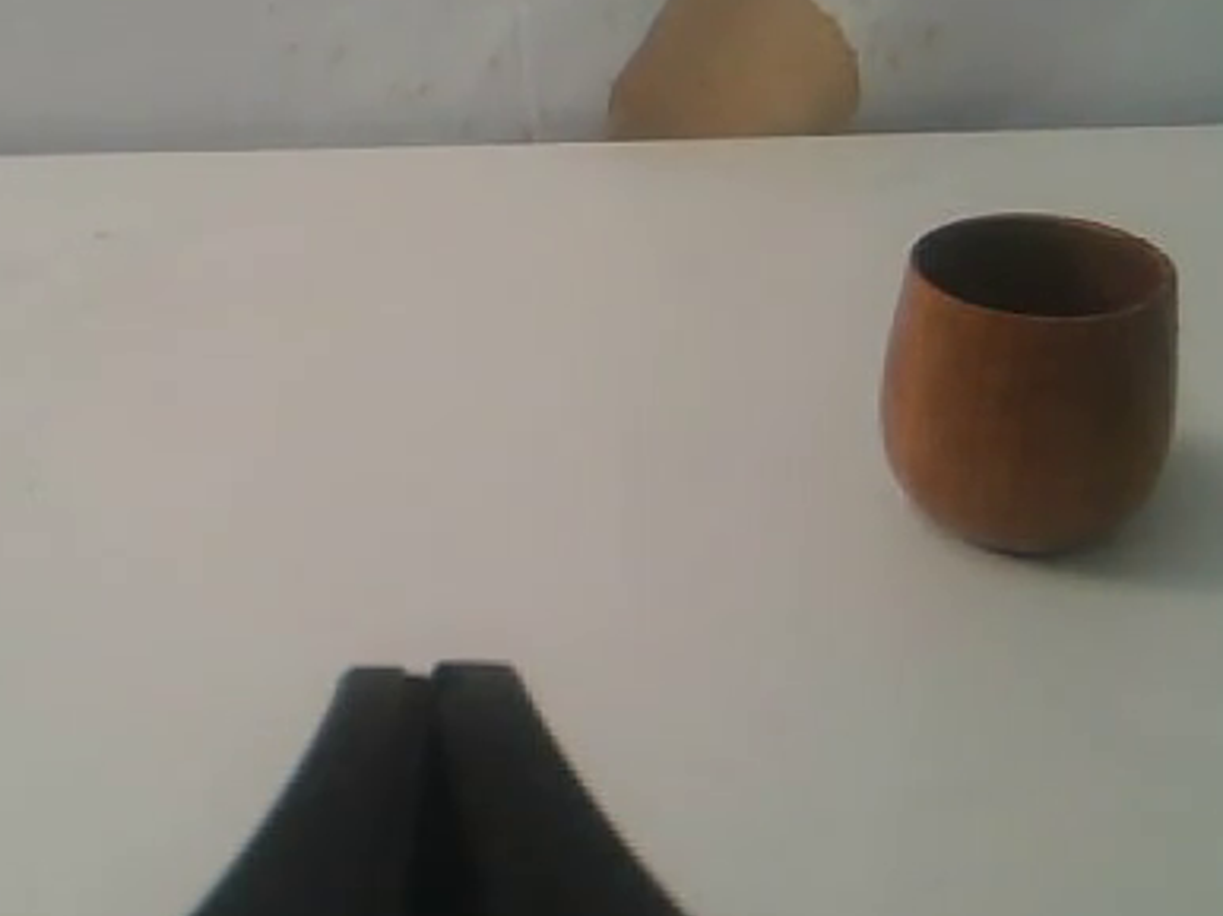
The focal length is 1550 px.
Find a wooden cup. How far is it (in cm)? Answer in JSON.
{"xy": [1034, 328], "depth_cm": 38.0}
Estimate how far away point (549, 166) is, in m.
0.700
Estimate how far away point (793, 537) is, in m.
0.438
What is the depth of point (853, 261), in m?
0.587
